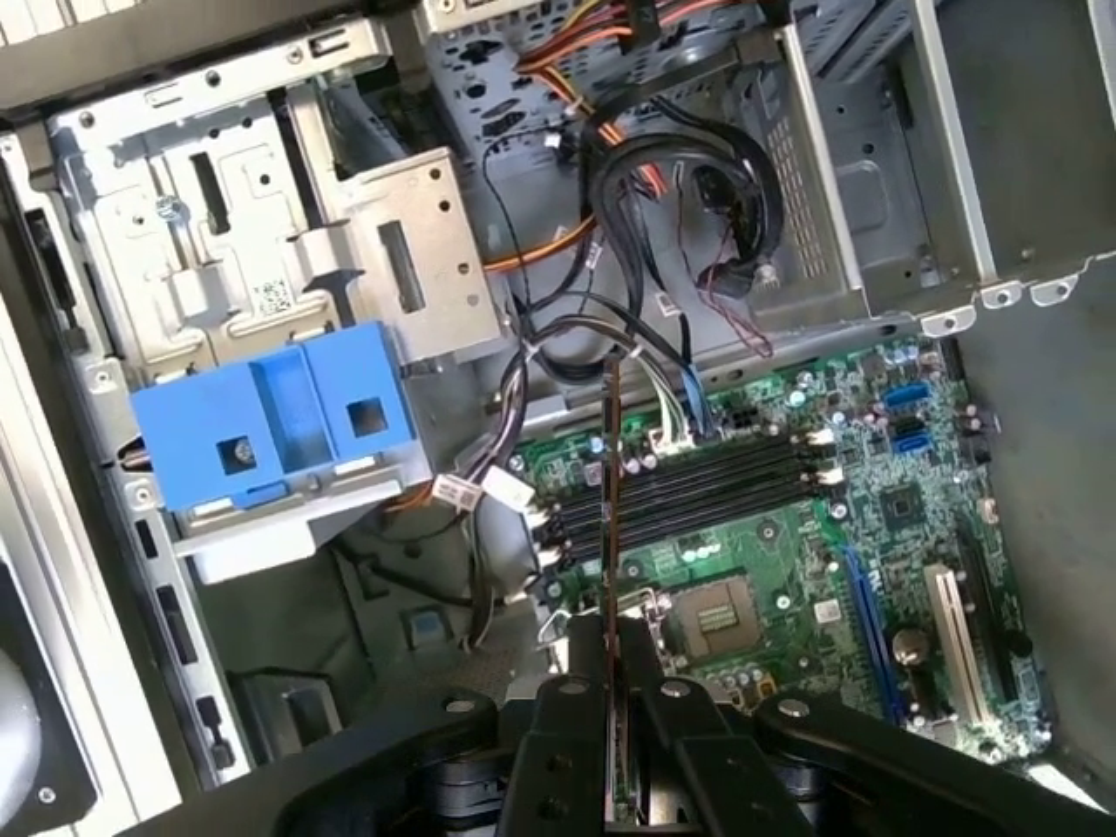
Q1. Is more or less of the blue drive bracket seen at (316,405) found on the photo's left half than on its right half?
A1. more

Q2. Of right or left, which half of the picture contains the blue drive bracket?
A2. left

